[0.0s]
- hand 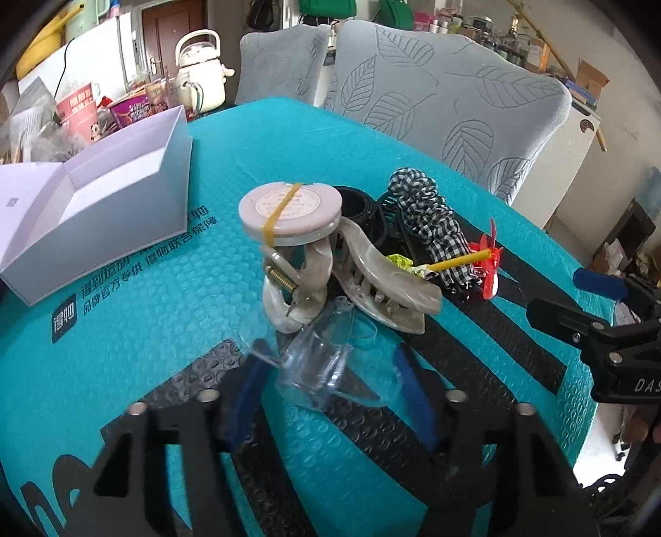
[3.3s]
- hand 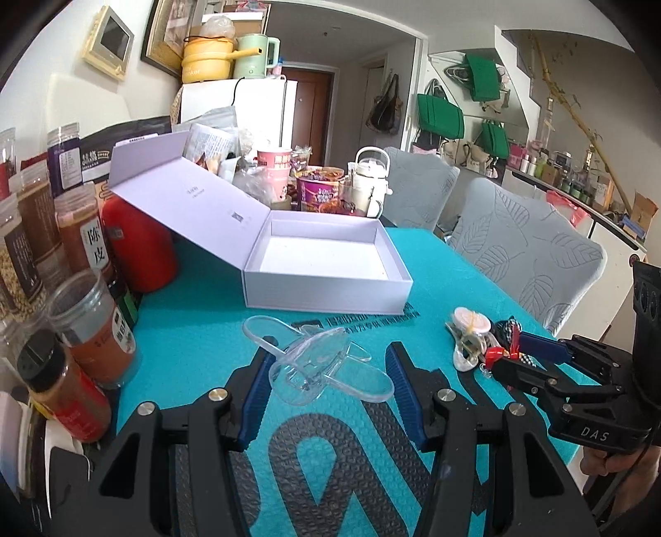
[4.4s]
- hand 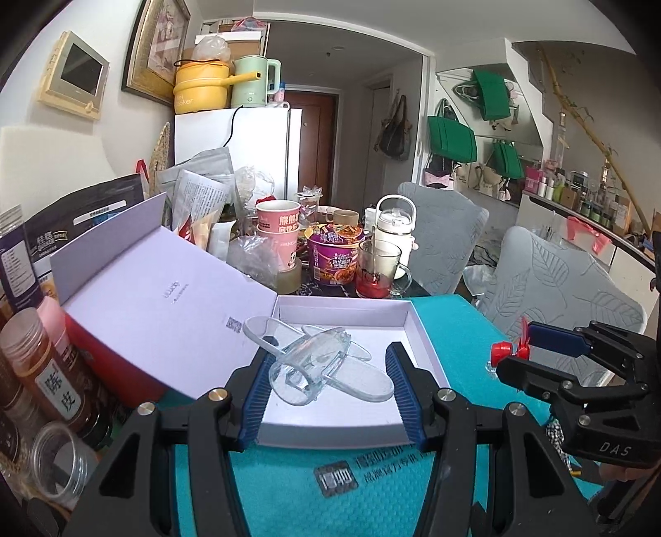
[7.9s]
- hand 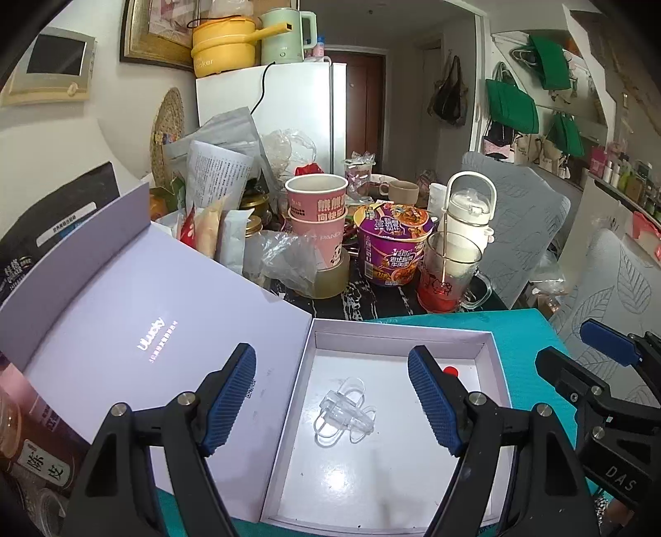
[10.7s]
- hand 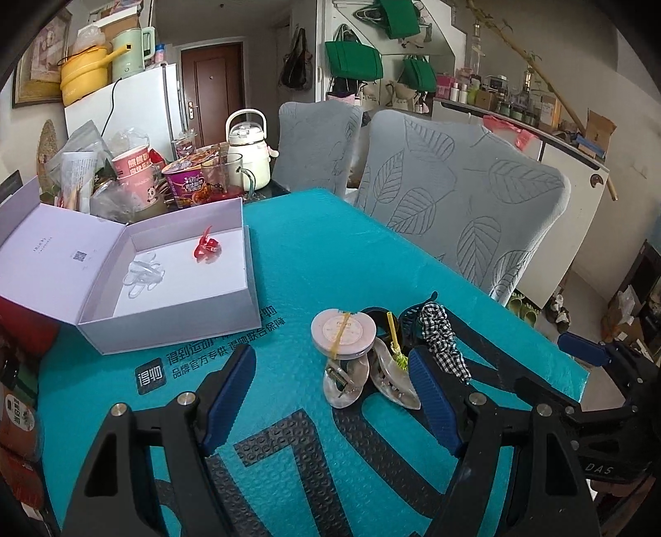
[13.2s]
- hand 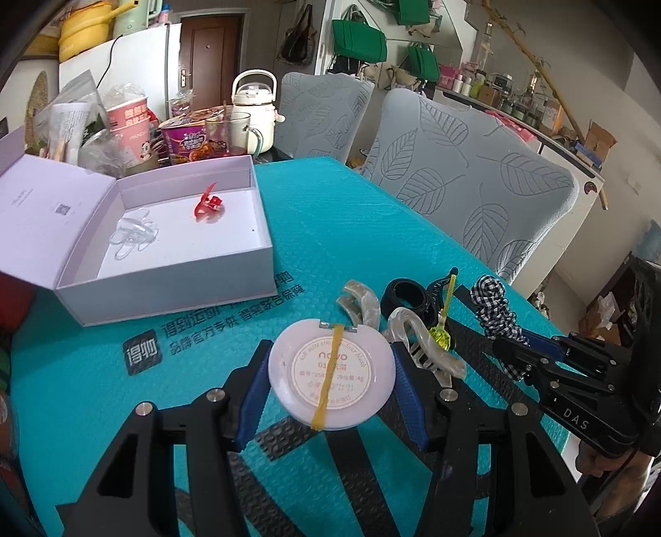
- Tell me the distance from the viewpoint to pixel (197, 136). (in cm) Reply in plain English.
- In this image, the depth of pixel (197, 136) is roughly 38.5 cm.
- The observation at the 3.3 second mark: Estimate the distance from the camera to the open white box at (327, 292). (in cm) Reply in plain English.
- The open white box at (327, 292) is at a depth of 32.6 cm.
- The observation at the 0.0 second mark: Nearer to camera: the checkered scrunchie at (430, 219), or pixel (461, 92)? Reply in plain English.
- Between the checkered scrunchie at (430, 219) and pixel (461, 92), the one that comes first in depth is the checkered scrunchie at (430, 219).
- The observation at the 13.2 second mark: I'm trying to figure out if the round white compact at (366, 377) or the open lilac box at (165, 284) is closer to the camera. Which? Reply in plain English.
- The round white compact at (366, 377) and the open lilac box at (165, 284) differ in depth, and the closer of them is the round white compact.
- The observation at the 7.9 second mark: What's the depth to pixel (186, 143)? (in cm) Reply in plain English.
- The range from the camera to pixel (186, 143) is 36.8 cm.
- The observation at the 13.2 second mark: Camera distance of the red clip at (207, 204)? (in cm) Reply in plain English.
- The range from the camera to the red clip at (207, 204) is 29.2 cm.
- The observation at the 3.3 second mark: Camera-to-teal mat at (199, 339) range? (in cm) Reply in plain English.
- The distance between the lens and the teal mat at (199, 339) is 27.3 cm.
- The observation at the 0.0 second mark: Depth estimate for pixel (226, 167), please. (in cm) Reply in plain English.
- In camera coordinates, pixel (226, 167) has a depth of 23.2 cm.
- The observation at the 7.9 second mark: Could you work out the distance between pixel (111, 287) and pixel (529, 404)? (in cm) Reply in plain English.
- The estimated distance from pixel (529, 404) to pixel (111, 287) is 49.0 cm.
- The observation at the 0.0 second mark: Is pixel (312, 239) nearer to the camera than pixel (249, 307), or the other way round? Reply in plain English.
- Looking at pixel (249, 307) and pixel (312, 239), the camera sits closer to pixel (312, 239).
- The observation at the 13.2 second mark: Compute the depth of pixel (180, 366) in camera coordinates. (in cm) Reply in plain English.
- The photo places pixel (180, 366) at a depth of 17.1 cm.
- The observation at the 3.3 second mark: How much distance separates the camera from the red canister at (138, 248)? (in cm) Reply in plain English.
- Relative to the camera, the red canister at (138, 248) sits at a depth of 28.6 cm.
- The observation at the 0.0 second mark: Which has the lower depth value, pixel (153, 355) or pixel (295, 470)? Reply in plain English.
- Measured from the camera, the closer of pixel (153, 355) and pixel (295, 470) is pixel (295, 470).
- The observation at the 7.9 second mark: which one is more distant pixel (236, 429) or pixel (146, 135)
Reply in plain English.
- Comparing pixel (236, 429) with pixel (146, 135), the object at greater depth is pixel (146, 135).
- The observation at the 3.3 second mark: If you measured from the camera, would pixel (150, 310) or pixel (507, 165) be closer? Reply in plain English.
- Checking pixel (150, 310) against pixel (507, 165), the one with less depth is pixel (150, 310).
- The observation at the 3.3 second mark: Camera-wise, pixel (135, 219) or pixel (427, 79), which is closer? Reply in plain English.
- Weighing pixel (135, 219) against pixel (427, 79) for camera distance, the nearer is pixel (135, 219).
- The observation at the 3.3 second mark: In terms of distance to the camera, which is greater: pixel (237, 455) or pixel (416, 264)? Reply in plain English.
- Of pixel (237, 455) and pixel (416, 264), the one sitting further away is pixel (416, 264).
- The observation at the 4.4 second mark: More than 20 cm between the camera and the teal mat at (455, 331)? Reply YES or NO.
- YES
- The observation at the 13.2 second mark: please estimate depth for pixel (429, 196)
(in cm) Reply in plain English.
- Seen from the camera, pixel (429, 196) lies at a depth of 46.1 cm.
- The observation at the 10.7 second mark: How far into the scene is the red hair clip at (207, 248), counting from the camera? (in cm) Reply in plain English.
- The red hair clip at (207, 248) has a depth from the camera of 34.2 cm.
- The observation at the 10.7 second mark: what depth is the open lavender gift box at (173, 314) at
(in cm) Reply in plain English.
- As far as I can tell, the open lavender gift box at (173, 314) is 21.5 cm from the camera.
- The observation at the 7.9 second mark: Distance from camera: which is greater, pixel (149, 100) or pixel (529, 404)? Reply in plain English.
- Comparing how far pixel (149, 100) and pixel (529, 404) are from the camera, the farther is pixel (149, 100).
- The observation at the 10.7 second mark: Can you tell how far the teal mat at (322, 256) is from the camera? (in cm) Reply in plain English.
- The distance from the camera to the teal mat at (322, 256) comes out to 35.7 cm.
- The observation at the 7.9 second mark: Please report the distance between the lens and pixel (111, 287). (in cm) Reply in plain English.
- Pixel (111, 287) sits 16.9 cm from the camera.
